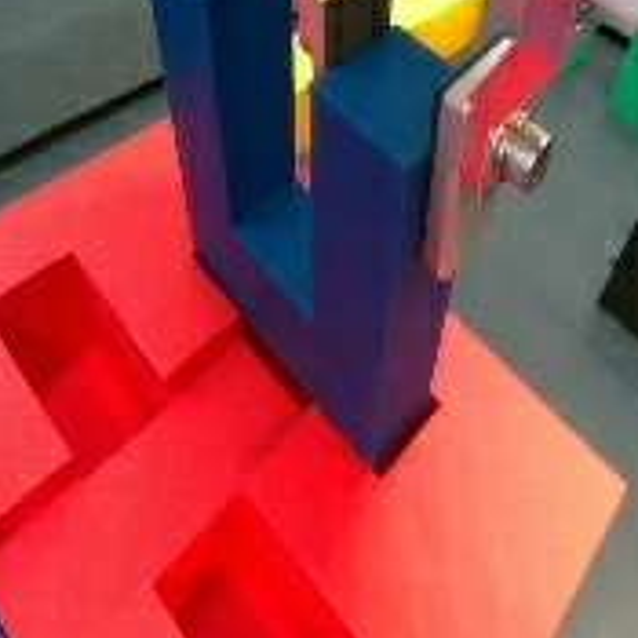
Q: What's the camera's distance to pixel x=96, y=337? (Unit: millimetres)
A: Maybe 259 mm.
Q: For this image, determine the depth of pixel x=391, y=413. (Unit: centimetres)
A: The depth is 18.6 cm.
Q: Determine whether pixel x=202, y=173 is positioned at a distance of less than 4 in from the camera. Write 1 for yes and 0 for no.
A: 0
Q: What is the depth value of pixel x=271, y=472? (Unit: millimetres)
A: 189 mm from the camera.
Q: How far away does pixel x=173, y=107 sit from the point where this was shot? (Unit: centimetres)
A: Close to 19.8 cm.
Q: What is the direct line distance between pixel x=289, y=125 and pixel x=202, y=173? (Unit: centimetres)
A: 3.3 cm or so.
